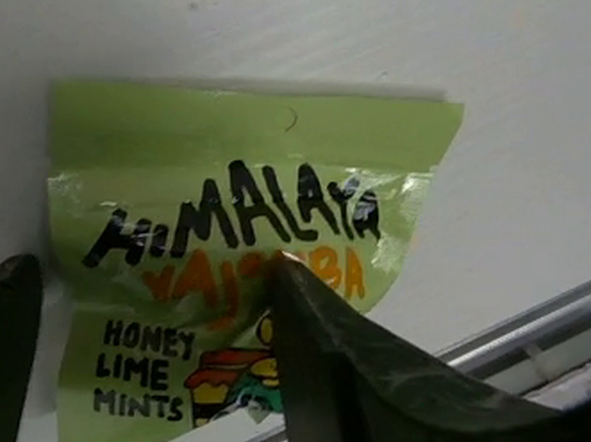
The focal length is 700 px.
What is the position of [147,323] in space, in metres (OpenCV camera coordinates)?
(-0.031, 0.021, 0.144)

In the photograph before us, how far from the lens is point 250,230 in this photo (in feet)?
0.486

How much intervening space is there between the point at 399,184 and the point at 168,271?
0.059 m

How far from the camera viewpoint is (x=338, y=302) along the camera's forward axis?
0.116m

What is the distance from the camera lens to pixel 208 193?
5.67 inches

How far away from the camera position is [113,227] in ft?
0.448

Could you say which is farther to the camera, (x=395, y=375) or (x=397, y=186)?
(x=397, y=186)

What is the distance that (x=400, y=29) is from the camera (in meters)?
0.147

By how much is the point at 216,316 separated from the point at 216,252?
13 millimetres

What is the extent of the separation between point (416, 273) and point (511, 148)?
0.041m

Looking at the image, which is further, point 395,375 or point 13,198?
point 13,198

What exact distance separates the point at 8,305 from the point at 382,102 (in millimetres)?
87

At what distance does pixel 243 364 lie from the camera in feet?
0.482

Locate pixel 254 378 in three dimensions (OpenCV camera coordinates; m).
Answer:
(-0.009, 0.033, 0.148)

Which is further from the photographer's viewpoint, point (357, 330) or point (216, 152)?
point (216, 152)

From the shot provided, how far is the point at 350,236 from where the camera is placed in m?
0.164

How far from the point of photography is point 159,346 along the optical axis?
0.143 metres

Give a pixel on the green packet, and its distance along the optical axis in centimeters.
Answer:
[243, 243], 14.7 centimeters
